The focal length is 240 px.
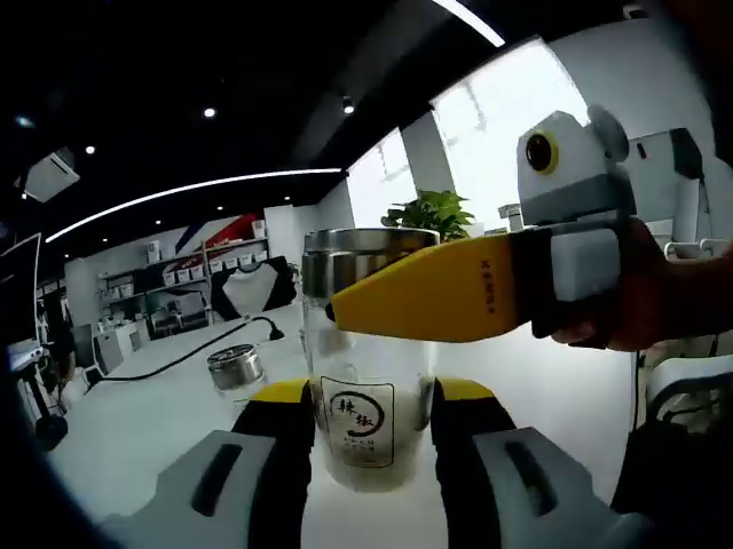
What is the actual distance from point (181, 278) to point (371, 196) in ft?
13.240

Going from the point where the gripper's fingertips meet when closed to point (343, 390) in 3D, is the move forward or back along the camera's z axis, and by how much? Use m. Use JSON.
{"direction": "back", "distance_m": 0.043}

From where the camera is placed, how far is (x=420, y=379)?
0.086m

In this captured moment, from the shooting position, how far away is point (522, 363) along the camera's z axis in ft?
0.661

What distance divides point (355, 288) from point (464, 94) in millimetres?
3019

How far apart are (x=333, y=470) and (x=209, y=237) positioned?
5.532 m

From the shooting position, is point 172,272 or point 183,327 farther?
point 172,272

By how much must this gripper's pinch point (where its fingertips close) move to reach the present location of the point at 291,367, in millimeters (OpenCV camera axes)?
(-122, 91, 205)

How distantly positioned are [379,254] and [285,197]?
5668 mm

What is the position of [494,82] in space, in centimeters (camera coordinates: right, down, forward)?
(125.7, -200.6, 168.9)

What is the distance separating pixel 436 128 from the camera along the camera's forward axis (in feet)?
8.039

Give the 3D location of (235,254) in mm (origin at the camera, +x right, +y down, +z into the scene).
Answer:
(-2859, -400, 4366)

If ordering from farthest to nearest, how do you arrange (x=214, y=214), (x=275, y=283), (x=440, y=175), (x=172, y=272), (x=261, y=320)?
(x=214, y=214) > (x=172, y=272) > (x=440, y=175) > (x=275, y=283) > (x=261, y=320)

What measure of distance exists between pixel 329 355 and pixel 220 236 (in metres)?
5.477

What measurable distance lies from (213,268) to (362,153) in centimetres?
358.1

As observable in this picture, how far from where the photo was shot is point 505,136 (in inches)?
73.07

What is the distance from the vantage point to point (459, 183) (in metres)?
2.493

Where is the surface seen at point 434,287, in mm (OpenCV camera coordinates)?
(13, 3, 53)

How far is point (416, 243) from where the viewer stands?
3.05 inches

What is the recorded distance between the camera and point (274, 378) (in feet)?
0.977

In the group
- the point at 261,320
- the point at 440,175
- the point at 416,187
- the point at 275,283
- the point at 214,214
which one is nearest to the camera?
the point at 261,320

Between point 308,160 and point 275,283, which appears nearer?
point 275,283

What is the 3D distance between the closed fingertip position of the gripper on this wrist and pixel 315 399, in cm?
4.1

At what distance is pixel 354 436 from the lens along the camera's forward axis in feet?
0.269

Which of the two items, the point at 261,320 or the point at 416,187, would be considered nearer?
the point at 261,320

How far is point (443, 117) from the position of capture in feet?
7.803

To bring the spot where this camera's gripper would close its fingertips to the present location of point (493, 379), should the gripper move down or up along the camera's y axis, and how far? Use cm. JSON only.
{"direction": "down", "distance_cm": 5.1}
